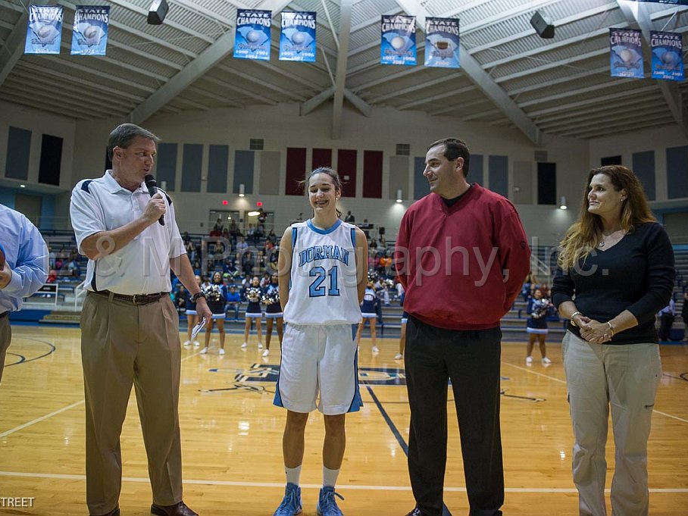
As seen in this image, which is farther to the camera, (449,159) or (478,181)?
(478,181)

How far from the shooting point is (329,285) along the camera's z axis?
2.82 metres

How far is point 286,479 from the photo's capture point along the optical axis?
10.3 ft

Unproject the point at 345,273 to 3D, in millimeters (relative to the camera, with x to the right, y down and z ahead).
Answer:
(10, 94, 2879)

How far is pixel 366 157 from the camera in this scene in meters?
23.8

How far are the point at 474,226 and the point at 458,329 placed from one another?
53 cm

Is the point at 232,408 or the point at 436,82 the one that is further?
the point at 436,82

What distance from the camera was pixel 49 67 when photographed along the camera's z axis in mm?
18319

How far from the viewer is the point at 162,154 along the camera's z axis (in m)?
23.2

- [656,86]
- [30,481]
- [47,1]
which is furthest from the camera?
[656,86]

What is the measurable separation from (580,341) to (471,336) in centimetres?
59

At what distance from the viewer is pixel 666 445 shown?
430 centimetres

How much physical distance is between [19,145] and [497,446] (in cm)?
2539

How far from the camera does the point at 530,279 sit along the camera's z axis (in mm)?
11461

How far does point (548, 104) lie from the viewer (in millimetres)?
21159

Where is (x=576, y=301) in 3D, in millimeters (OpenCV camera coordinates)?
(1241, 230, 2635)

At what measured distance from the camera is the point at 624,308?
7.97 feet

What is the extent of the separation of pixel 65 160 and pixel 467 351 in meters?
25.7

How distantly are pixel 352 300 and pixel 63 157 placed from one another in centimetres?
2496

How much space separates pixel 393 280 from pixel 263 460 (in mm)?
13331

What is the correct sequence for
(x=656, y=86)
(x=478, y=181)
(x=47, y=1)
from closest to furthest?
1. (x=47, y=1)
2. (x=656, y=86)
3. (x=478, y=181)

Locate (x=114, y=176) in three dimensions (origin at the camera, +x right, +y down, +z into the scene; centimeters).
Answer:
(-122, -43, 253)
